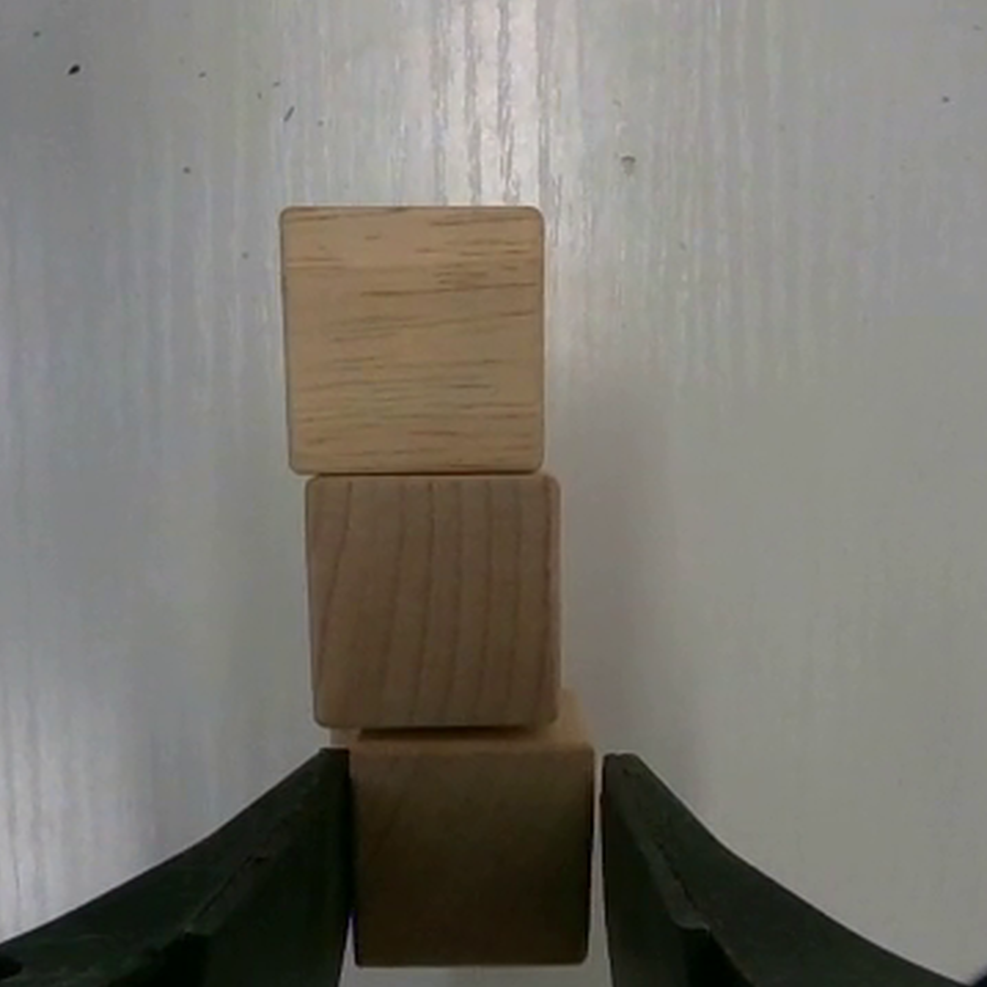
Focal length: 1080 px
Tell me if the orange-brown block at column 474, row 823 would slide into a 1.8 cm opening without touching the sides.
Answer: no
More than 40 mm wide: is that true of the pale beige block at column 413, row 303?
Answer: no
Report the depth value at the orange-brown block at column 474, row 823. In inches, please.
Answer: 5.2 in
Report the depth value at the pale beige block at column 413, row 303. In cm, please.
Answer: 12.2 cm
